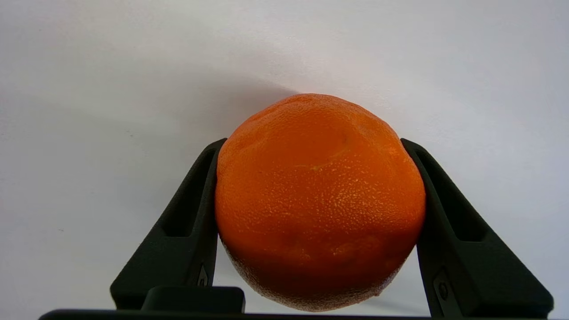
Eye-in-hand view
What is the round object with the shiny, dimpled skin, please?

An orange or mandarin

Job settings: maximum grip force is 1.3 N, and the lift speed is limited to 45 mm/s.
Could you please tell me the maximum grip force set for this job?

1.3 N

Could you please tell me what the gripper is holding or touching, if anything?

An orange citrus fruit

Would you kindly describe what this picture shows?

A round orange citrus fruit sits between the two black fingers of a gripper, in front of a plain whitish surface.

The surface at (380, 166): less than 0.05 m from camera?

No

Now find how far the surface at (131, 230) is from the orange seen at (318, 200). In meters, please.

0.135 m

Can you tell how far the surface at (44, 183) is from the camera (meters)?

0.152 m

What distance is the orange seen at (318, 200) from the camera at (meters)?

0.075 m

